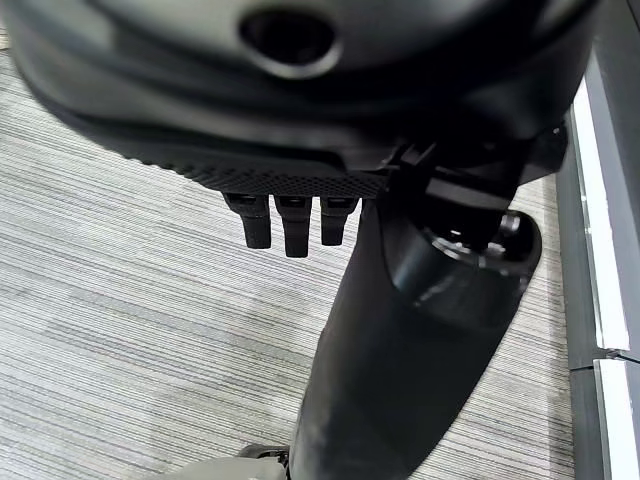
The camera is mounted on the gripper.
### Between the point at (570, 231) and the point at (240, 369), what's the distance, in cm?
75.5cm

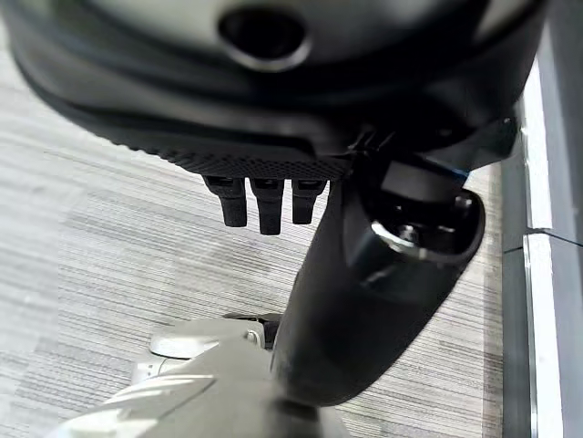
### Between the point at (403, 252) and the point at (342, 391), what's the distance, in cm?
5.7cm

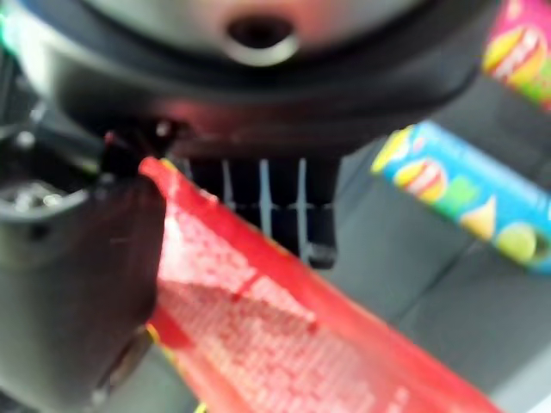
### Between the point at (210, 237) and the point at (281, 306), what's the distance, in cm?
3.3cm

